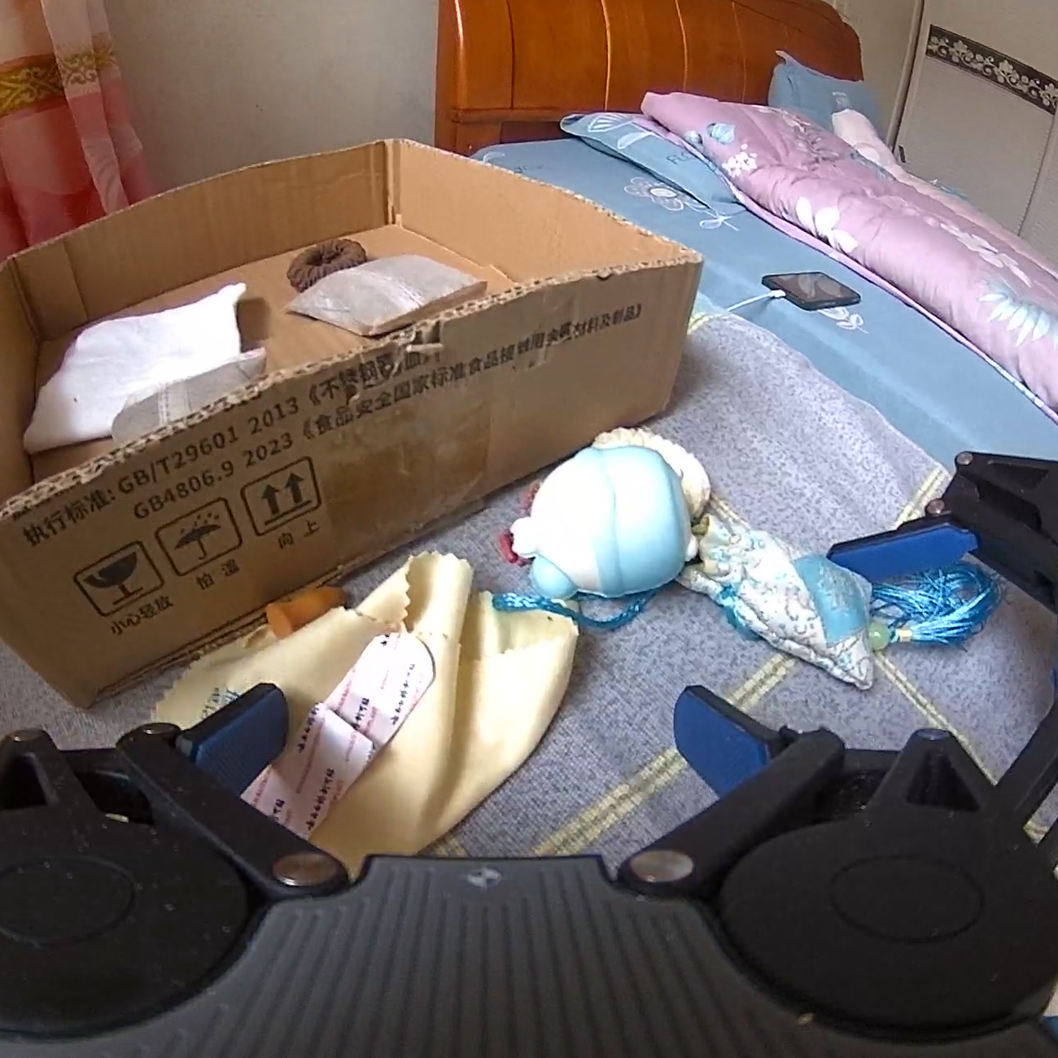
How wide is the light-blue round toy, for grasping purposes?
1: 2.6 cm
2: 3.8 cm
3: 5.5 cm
3
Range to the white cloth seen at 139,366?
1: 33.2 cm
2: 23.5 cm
2
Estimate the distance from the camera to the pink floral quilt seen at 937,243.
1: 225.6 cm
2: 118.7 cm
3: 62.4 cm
3
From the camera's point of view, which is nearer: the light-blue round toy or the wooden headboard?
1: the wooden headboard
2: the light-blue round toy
2
